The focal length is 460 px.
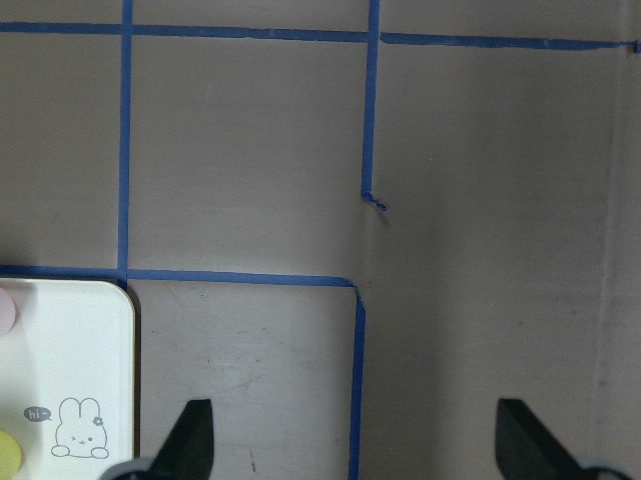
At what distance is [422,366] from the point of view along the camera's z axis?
0.47 m

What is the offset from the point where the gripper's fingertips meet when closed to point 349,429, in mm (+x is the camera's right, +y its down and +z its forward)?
(14, 133, 311)

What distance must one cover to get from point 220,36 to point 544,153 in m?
0.34

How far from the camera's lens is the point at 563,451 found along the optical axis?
0.11 m

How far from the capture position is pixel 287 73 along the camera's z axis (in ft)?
1.49

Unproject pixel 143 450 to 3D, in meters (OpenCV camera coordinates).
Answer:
(-0.184, 0.214, 0.476)

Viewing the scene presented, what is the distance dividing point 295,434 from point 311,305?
134 mm

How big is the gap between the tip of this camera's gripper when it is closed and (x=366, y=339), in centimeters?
31.1

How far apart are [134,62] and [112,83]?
0.099ft

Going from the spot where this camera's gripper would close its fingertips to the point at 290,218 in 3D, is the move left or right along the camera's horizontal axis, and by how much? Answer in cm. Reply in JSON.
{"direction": "left", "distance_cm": 4.4}

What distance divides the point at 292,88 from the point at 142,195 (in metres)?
0.18

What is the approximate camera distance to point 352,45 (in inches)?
17.75

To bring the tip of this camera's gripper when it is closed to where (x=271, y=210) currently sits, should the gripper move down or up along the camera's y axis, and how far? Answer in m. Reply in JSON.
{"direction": "up", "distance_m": 0.089}

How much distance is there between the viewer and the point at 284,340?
0.47m

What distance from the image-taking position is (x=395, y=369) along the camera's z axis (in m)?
0.47

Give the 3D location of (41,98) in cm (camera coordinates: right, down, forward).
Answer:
(-27.8, -14.2, 45.8)

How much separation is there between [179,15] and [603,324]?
51.8 cm

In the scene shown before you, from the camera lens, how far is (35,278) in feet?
1.53

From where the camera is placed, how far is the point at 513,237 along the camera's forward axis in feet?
1.51

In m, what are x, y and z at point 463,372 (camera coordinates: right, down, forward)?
(0.141, 0.131, 0.467)

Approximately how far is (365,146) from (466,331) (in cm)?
21.0

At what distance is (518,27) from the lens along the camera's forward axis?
0.45 meters
